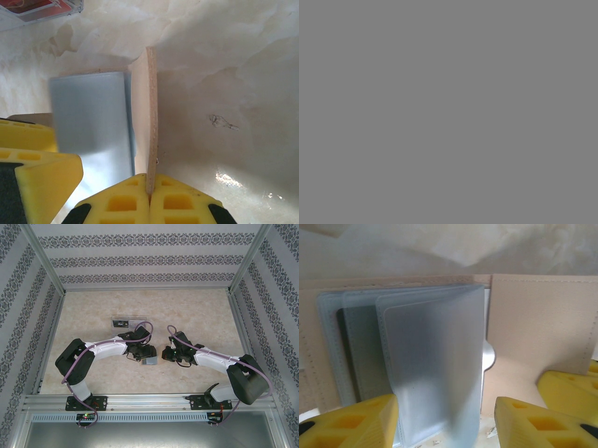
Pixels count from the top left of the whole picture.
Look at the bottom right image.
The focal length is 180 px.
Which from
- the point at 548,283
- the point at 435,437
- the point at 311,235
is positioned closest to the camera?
the point at 311,235

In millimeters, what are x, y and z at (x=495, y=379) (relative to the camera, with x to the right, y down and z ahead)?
(35, 29, 128)

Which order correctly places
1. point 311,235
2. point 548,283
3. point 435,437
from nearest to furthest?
point 311,235 → point 548,283 → point 435,437

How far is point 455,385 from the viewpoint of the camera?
0.113 m

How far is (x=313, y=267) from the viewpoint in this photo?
7.6 cm

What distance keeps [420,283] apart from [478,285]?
3.4 centimetres

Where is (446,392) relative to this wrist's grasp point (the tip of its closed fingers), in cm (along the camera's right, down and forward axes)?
(0.0, -0.1, 1.8)

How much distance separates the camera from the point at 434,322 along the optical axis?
9.2cm

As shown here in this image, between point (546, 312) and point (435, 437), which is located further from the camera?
point (435, 437)

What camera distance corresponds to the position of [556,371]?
0.363 feet

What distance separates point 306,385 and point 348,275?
0.056m

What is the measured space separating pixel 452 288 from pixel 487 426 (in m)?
0.136

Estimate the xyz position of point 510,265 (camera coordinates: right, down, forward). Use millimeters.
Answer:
(44, -48, 122)

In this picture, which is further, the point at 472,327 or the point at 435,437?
the point at 435,437

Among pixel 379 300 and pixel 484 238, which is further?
pixel 484 238

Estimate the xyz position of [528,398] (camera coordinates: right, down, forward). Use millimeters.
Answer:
(57, 42, 124)

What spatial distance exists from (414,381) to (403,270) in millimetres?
57

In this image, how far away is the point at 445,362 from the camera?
0.339ft

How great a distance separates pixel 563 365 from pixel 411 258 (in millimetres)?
105

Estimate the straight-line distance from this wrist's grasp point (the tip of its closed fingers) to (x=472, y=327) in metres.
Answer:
0.045

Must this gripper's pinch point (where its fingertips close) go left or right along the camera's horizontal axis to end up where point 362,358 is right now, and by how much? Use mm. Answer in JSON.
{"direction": "left", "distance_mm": 41}

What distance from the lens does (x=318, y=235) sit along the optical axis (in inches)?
2.87

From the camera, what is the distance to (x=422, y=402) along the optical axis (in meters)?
0.104

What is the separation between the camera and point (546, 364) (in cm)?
11.2

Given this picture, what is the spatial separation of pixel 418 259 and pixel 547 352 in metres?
0.091

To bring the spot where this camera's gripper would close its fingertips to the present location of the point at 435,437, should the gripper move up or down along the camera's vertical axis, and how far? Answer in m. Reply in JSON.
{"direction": "down", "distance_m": 0.044}

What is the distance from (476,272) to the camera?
11.2 cm
